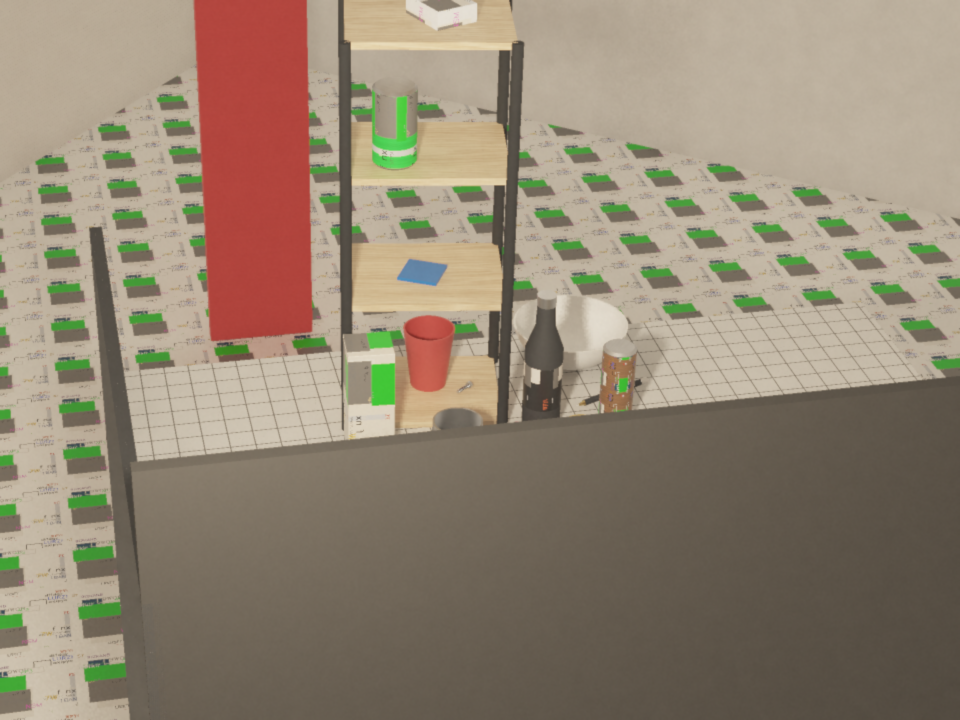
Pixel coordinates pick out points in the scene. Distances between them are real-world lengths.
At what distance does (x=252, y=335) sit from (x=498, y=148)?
2270 mm

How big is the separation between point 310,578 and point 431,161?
819 millimetres

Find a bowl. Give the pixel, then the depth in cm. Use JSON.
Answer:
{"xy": [577, 328], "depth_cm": 330.1}

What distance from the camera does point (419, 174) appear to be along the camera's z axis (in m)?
2.846

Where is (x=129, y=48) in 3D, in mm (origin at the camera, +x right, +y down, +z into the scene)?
(-1119, -994, 6260)

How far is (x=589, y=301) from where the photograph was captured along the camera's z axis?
10.816 feet

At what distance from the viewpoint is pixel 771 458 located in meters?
2.355

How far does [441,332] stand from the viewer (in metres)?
3.137

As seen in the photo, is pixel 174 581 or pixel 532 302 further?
pixel 532 302

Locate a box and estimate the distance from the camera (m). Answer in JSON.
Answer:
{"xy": [368, 385], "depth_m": 2.885}

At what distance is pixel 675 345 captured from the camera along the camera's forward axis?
10.814 ft

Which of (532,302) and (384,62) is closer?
(532,302)

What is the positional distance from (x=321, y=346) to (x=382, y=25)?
92.94 inches

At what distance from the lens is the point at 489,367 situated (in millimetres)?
3197

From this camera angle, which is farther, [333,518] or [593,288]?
[593,288]

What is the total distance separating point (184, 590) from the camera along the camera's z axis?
2255 mm

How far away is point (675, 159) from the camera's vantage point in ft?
20.041

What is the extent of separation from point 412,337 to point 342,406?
0.159m

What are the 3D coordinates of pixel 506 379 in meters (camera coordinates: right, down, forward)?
(0.041, 0.030, 3.013)
